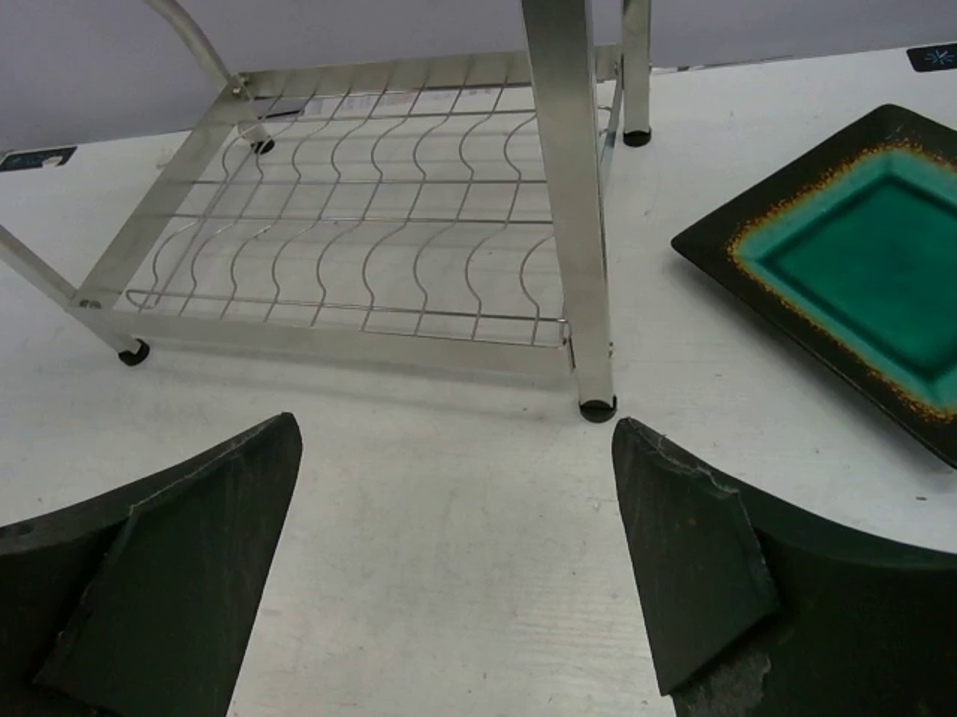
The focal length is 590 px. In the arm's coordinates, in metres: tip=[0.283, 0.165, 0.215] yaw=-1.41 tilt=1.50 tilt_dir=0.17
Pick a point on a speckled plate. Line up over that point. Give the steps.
Speckled plate: at (839, 247)
Going straight down, the gripper lands at: (556, 610)
Offset right in the picture ≈ 0.204 m
Offset up in the picture ≈ 0.212 m
Picture right, in the arm's axes = (cos(yaw), sin(yaw)) = (cos(-1.41), sin(-1.41)) = (0.160, -0.987)
Picture up, in the arm's axes = (-sin(yaw), cos(yaw)) = (0.987, 0.160)
Move = offset right × picture right + offset up × picture up = 0.204 × (0.160, -0.987) + 0.212 × (0.987, 0.160) = (0.242, -0.167) m
Goal = tip + move = (0.283, 0.165) + (0.242, -0.167) = (0.525, -0.002) m
Distance to move = √(0.242² + (-0.167)²) = 0.294 m
Lined up already (within 0.02 m)? 0.294 ≥ 0.02, so no
